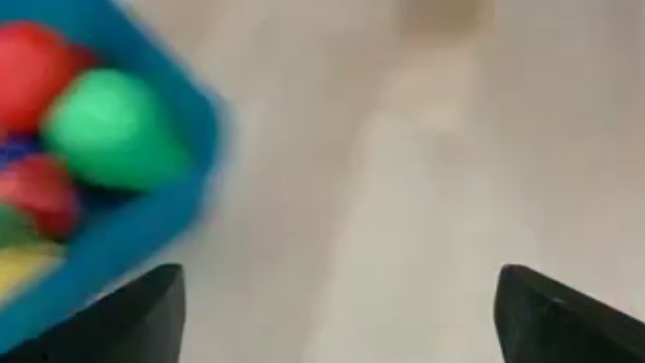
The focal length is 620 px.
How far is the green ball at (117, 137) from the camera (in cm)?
25.8
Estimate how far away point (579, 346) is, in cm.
8.0
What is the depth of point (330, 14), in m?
0.337
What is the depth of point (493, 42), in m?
0.334
